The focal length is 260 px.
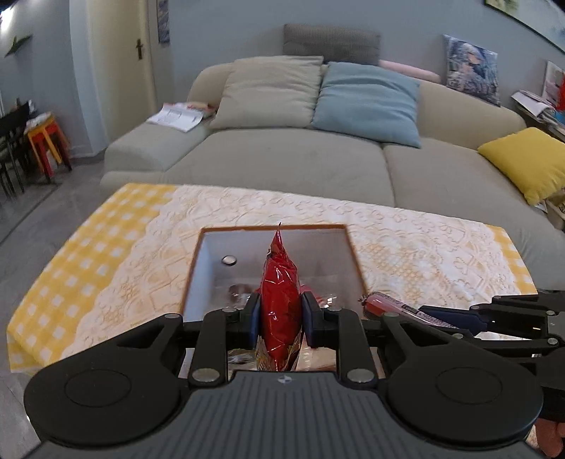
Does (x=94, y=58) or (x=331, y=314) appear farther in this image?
(x=94, y=58)

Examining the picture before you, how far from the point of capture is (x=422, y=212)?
582mm

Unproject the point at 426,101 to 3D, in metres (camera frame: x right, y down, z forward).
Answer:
(0.651, -0.617, 0.959)

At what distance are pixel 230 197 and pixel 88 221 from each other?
0.396m

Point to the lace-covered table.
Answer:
(424, 254)

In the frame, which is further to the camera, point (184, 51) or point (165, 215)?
point (184, 51)

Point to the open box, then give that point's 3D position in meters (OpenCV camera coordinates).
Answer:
[353,261], at (0.085, 0.030, 0.314)

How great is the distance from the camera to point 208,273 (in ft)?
1.284

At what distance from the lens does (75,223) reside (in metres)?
1.189

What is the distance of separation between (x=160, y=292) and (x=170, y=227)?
0.174 meters

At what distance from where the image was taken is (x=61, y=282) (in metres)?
0.403

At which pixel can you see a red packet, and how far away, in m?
(281,300), 0.129 m

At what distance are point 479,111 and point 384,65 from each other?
1.732 ft

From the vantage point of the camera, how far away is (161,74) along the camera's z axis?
6.938 feet

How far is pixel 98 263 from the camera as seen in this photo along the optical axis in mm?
447

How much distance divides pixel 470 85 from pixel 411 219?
101.1 cm

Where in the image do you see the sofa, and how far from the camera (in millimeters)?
[283,166], 739 millimeters

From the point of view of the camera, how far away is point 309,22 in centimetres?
100.1

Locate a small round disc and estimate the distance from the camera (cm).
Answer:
(229, 260), 39.2 cm

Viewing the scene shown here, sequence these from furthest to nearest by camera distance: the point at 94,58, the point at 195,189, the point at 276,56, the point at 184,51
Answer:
the point at 94,58 > the point at 184,51 > the point at 276,56 > the point at 195,189

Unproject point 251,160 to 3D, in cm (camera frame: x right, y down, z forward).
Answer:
(-9.8, -23.1, 76.9)

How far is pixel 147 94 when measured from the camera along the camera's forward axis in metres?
2.242
